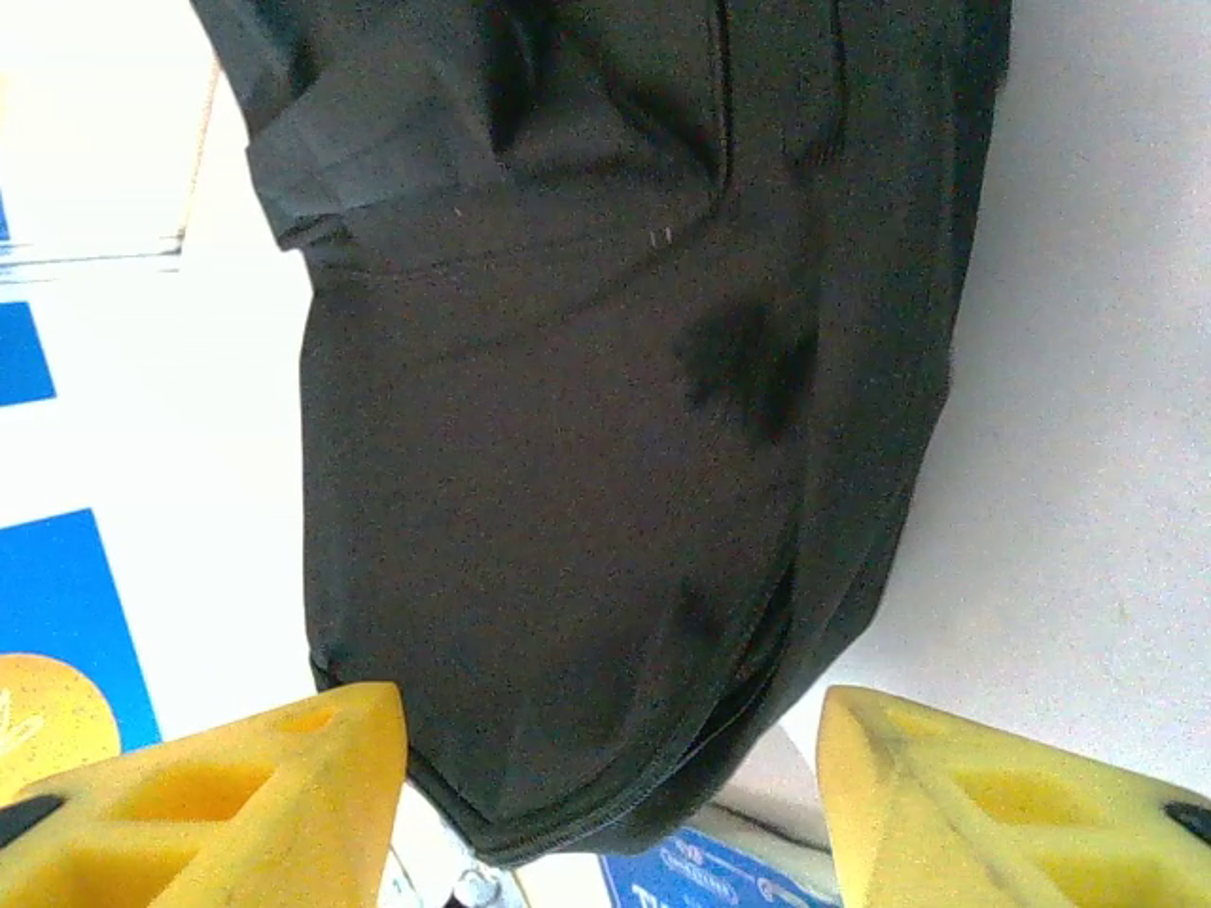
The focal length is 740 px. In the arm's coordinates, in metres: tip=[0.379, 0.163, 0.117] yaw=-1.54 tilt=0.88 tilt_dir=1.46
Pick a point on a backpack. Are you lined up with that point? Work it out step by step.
Backpack: pixel (636, 254)
Spot straight below the gripper: (987, 508)
Offset right in the picture ≈ -0.082 m
Offset up in the picture ≈ 0.047 m
Picture right, in the arm's axes = (cos(yaw), sin(yaw)) = (cos(-1.54), sin(-1.54)) = (0.031, -1.000)
Picture up, in the arm's axes = (-sin(yaw), cos(yaw)) = (1.000, 0.031)
Move = offset right · picture right + offset up · picture up = -0.082 · (0.031, -1.000) + 0.047 · (1.000, 0.031) = (0.044, 0.083) m
New position = tip + move = (0.379, 0.163) + (0.044, 0.083) = (0.423, 0.246) m
Distance to move = √(0.044² + 0.083²) = 0.094 m
Lined up (within 0.02 m)? 0.094 ≥ 0.02, so no
